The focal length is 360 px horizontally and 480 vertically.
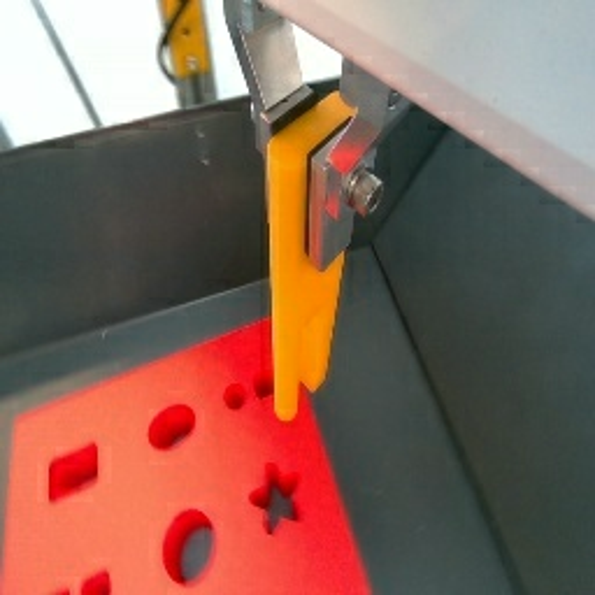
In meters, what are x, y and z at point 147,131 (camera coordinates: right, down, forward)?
(-0.123, -0.107, 0.310)

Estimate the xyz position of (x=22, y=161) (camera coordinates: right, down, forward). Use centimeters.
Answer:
(-21.7, -8.2, 29.0)

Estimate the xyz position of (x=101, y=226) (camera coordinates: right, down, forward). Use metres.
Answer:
(-0.176, -0.049, 0.335)

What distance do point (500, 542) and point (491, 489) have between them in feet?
0.100

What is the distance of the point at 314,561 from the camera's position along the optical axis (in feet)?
0.808

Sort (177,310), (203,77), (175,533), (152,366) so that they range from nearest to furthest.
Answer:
(175,533) < (152,366) < (203,77) < (177,310)

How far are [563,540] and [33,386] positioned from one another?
0.467 meters

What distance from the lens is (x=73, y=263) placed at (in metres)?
0.343

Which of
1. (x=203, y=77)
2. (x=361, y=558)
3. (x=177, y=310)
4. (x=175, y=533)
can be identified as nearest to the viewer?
(x=175, y=533)

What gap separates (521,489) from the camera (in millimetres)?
286

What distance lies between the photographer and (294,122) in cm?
13.1

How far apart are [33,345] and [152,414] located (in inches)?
6.94

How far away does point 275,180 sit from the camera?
12.8 cm

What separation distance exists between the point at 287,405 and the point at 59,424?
7.71 inches

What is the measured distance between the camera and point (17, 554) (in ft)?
0.811

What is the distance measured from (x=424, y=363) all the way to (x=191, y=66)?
31.4 cm

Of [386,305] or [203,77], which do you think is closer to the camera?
[203,77]

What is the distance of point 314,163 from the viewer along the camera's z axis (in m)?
0.120

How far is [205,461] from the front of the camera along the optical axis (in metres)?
0.276

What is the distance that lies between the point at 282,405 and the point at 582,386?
0.746 feet

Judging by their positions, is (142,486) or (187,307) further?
(187,307)

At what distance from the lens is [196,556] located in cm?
28.6

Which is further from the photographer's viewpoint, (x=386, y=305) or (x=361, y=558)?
(x=386, y=305)
